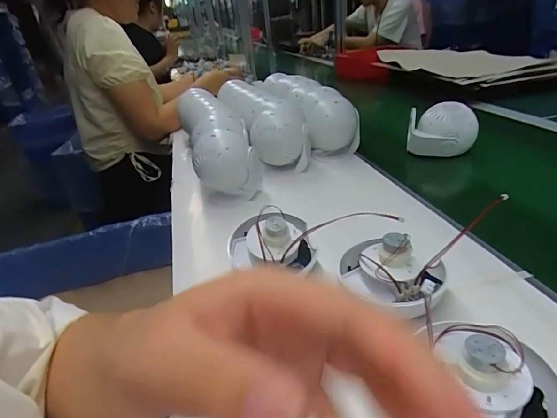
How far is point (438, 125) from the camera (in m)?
0.692
